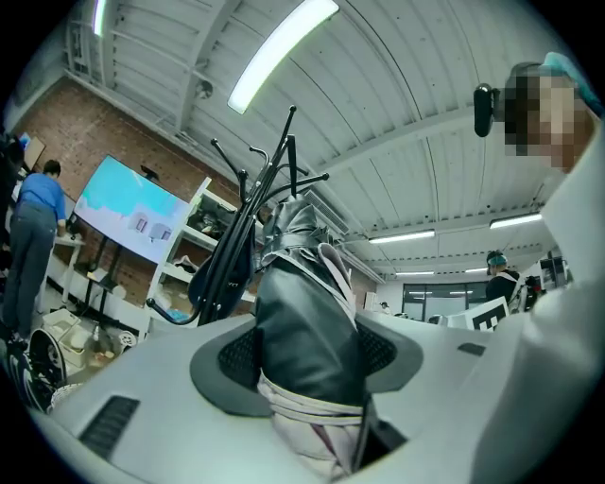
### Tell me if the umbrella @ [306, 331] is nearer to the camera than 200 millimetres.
Yep.

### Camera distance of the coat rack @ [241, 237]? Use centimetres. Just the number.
34.7

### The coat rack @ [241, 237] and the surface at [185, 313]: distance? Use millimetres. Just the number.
1495

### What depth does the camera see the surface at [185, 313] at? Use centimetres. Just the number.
110.3

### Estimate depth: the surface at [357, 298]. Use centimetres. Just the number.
452.4

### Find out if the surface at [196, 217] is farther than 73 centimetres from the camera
Yep.

